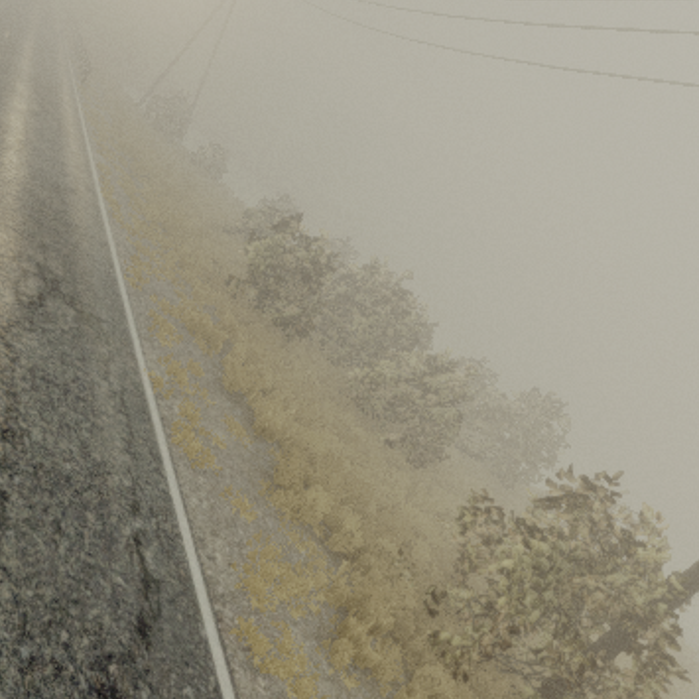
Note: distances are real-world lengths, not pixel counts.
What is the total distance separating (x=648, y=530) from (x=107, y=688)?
330 inches

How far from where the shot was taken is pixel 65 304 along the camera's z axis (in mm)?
9135

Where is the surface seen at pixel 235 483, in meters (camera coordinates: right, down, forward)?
(-1.77, 1.98, 9.38)

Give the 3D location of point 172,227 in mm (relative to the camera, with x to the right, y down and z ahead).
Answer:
(-5602, -3831, 18812)

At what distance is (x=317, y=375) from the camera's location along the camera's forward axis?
56.3ft

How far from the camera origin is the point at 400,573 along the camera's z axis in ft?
32.9

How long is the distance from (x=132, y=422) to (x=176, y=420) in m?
1.39

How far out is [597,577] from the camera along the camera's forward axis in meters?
9.52

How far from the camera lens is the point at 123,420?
311 inches

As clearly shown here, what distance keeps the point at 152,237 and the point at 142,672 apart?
44.8 ft

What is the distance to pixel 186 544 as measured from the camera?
702cm

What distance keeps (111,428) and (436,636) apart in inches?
235

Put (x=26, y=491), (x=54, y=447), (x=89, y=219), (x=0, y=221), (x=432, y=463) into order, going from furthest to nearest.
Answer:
(x=432, y=463)
(x=89, y=219)
(x=0, y=221)
(x=54, y=447)
(x=26, y=491)

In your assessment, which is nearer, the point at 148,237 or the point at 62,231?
the point at 62,231

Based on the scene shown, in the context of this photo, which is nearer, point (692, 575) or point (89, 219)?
point (692, 575)

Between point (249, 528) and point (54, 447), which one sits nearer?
point (54, 447)

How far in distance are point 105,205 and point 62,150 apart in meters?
2.57

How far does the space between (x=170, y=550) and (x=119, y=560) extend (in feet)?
2.80

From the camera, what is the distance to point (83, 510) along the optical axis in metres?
5.98

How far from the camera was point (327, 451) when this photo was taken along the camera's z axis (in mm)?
12534

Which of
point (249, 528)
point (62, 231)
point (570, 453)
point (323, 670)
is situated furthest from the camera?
point (570, 453)

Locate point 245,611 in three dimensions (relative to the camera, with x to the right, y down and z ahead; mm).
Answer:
(-1236, 2935, 7219)

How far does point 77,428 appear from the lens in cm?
694
